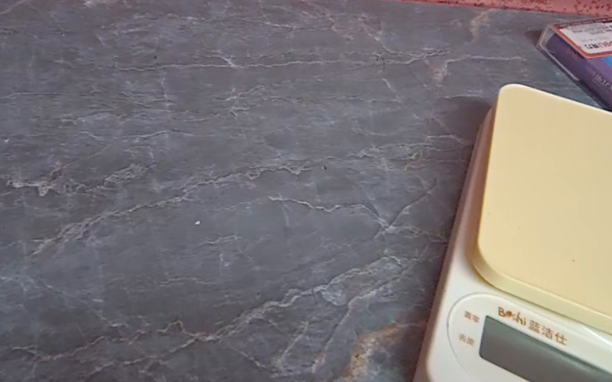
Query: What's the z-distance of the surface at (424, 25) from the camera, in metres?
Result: Close to 0.393 metres.
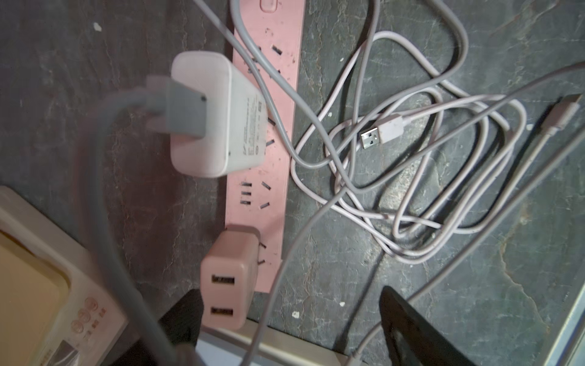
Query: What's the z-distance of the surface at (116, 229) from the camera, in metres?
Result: Close to 0.193 metres.
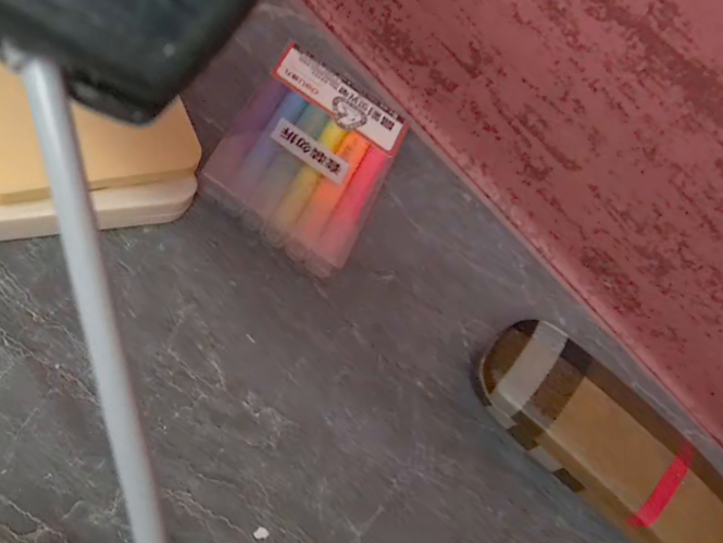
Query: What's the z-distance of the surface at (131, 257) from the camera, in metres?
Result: Close to 0.379 metres.
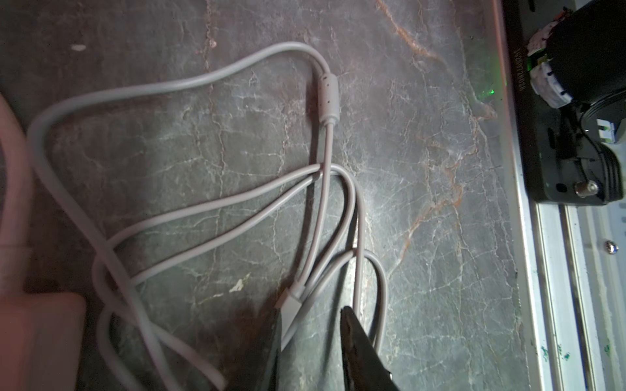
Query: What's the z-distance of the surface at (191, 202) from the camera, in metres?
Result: Close to 0.113 metres.
